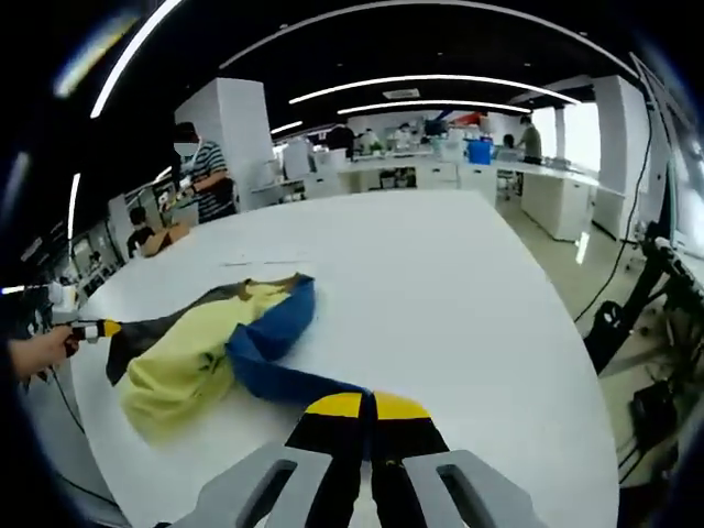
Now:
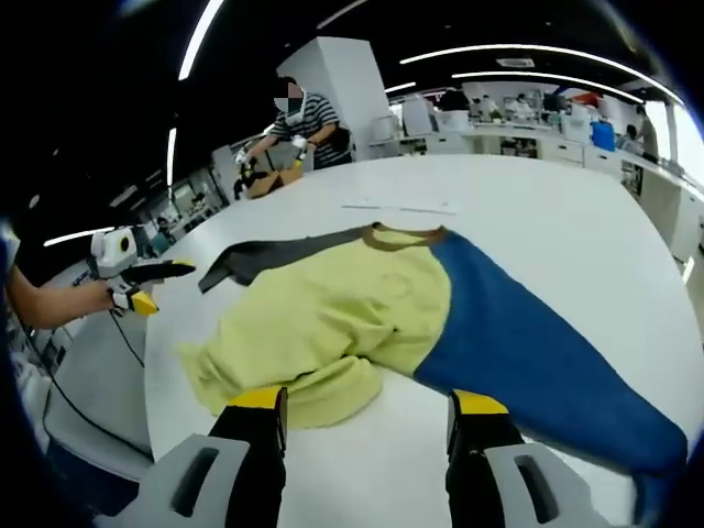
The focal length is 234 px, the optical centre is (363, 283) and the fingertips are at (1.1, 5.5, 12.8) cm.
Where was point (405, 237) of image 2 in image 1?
[268, 288]
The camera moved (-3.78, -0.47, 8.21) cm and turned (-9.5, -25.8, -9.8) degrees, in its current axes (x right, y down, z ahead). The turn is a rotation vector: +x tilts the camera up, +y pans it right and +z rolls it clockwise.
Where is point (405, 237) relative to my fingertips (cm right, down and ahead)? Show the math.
In image 1: (268, 288)
Lens distortion: too large to triangulate
Depth ≈ 32.0 cm
Right of the camera ≈ 5.8 cm
Down from the camera ≈ -6.5 cm
From the fingertips = (right, down, depth) − fingertips = (5.8, -6.5, 32.0) − (1.1, 5.5, 12.8) = (4.7, -12.0, 19.2) cm
Is that point where the fingertips would close? no
